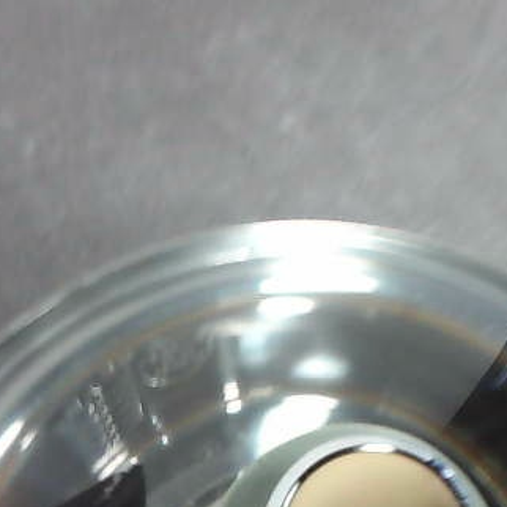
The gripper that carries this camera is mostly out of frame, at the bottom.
> How much further along its pointing direction must the tool tip go to reach the level of the lid seen at (213, 351) (cm)? Roughly is fine.
For the fingertips to be even with the lid seen at (213, 351), the arm must advance 12 cm.
> quick check: the lid seen at (213, 351) left or right of the tool tip
To reach the lid seen at (213, 351), the hand has to go left.
